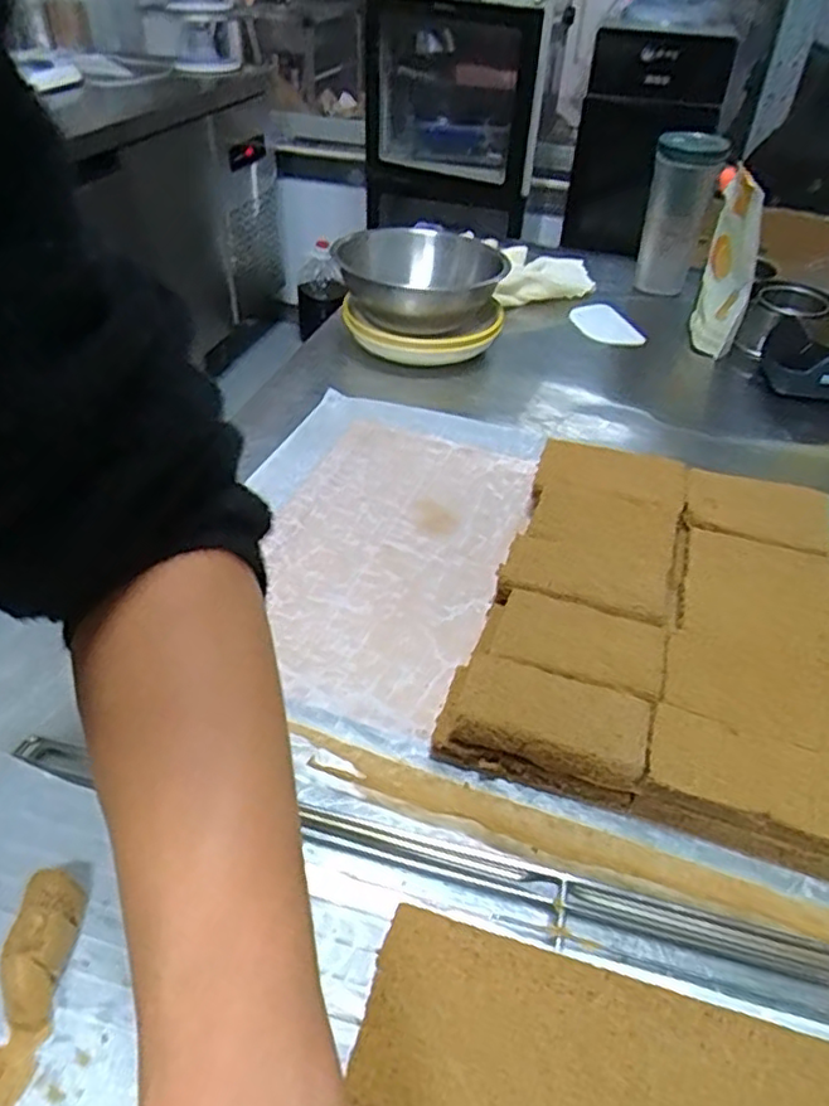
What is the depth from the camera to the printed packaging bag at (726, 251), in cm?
83.3
